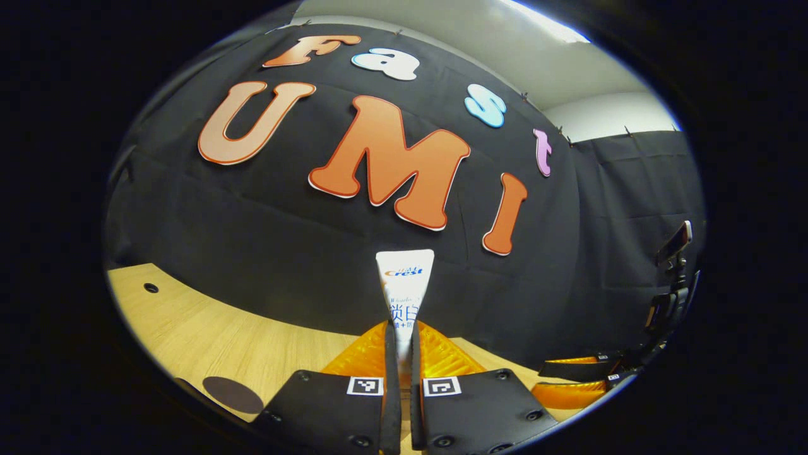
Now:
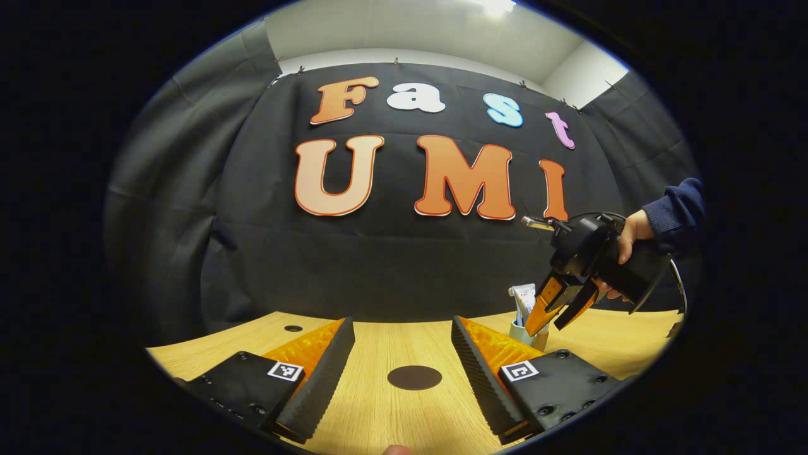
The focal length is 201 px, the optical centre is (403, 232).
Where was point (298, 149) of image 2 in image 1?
[232, 88]
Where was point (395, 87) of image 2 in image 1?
[373, 49]
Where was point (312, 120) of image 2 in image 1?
[265, 63]
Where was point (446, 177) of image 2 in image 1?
[367, 150]
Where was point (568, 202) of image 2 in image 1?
[517, 233]
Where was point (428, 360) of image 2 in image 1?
[259, 381]
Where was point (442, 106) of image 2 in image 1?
[412, 76]
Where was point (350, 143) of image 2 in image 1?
[278, 87]
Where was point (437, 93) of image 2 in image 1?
[415, 65]
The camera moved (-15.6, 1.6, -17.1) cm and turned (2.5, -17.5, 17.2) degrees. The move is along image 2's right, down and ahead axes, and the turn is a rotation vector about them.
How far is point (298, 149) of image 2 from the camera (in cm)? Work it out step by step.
Same point in image 1: (232, 88)
Lens distortion: too large to triangulate
Depth ≈ 63.9 cm
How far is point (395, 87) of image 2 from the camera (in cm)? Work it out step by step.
Same point in image 1: (373, 49)
Lens distortion: too large to triangulate
Depth ≈ 67.5 cm
